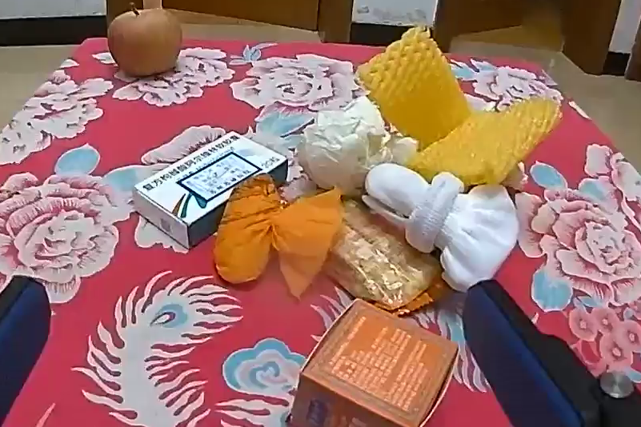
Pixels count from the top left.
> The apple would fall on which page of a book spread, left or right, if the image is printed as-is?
left
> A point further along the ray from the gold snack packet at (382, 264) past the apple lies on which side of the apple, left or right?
left
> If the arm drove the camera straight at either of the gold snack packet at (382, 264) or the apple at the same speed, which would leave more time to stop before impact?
the apple
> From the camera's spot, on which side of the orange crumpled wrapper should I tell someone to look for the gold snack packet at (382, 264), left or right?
right
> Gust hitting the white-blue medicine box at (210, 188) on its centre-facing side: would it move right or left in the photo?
left
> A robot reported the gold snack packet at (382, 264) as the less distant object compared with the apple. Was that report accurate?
yes
